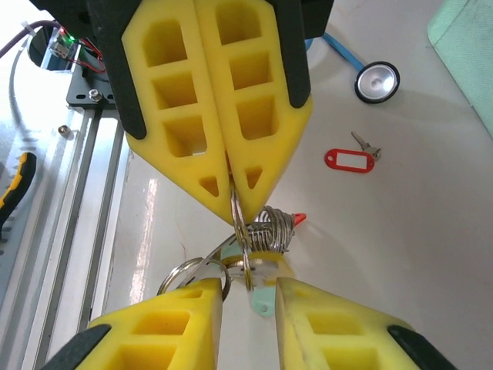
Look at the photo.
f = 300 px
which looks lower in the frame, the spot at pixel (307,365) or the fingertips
the spot at pixel (307,365)
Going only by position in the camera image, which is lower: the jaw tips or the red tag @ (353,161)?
the jaw tips
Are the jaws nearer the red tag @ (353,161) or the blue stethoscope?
red tag
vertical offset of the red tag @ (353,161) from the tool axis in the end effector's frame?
down 0.044 m
